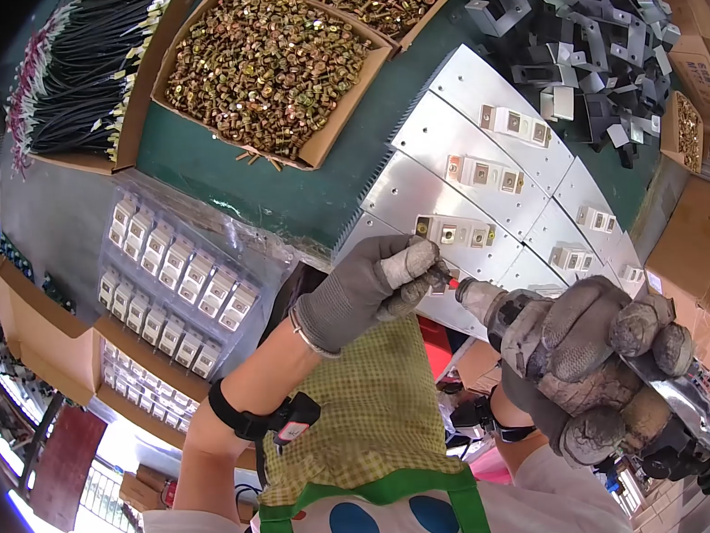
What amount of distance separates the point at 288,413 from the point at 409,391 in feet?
0.788

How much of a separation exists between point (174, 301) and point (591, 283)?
17.17 inches

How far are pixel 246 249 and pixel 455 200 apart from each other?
0.246 m

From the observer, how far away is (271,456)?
1.173ft

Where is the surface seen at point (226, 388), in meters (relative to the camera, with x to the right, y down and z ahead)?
(-0.122, 0.113, 0.227)

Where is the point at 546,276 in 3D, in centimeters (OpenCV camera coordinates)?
(25.5, 1.3, 31.6)

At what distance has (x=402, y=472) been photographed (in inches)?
7.42

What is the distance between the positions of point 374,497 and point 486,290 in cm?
19.8

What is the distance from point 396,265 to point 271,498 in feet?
0.762

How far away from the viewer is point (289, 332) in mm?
217

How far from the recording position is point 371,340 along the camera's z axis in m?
0.517

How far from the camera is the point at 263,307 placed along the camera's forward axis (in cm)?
35.4

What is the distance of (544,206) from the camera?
274 millimetres

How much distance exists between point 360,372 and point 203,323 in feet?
0.856

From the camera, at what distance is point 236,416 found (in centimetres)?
21.9

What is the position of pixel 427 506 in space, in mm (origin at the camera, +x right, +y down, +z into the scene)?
(56, 204, 168)

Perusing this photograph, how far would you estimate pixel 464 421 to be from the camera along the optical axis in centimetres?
25.3

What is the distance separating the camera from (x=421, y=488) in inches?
6.65
